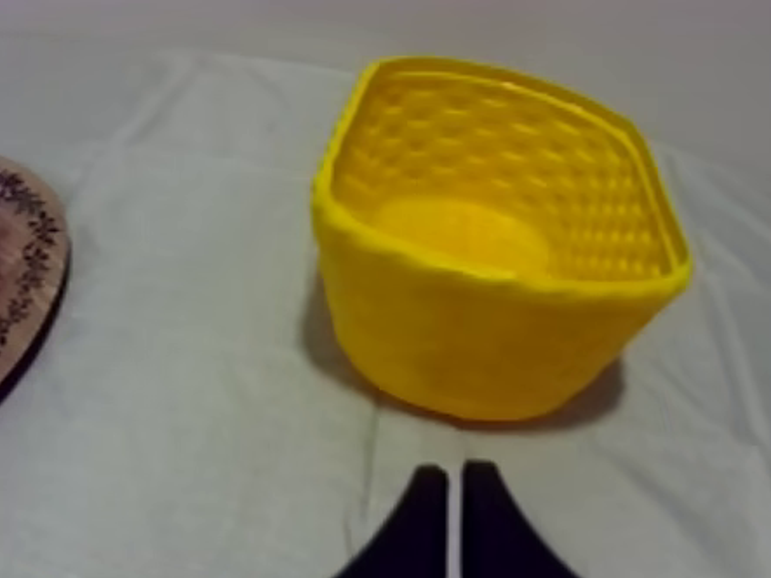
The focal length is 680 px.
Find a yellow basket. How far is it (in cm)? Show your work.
Pixel: (470, 331)
Endpoints: (313, 178), (657, 312)
Apparent size = sqrt((657 - 313)^2 + (312 - 178)^2) = 369 px
Actual size: about 16.3 cm
Distance = focal length * actual size / apparent size = 680 * 16.3 / 369 = 30.0 cm
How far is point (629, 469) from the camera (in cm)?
34.9
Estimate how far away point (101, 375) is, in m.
0.305
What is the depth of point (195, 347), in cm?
33.5
